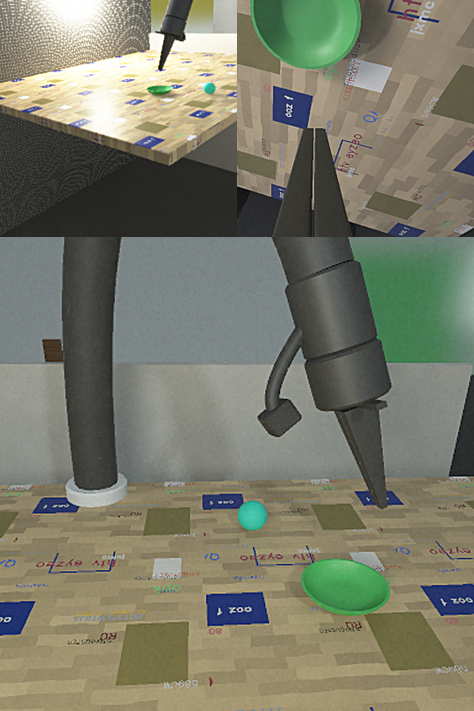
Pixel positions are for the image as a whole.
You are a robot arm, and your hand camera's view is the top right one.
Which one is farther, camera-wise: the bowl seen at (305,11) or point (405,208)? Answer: point (405,208)
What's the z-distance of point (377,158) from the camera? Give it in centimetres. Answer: 30.2 centimetres or so.
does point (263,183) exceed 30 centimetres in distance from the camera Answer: Yes.
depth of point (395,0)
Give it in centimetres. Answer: Around 15.7 centimetres.
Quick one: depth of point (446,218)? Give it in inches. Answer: The depth is 15.4 inches.
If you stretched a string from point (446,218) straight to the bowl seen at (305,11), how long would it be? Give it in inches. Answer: Best guess: 14.8 inches.
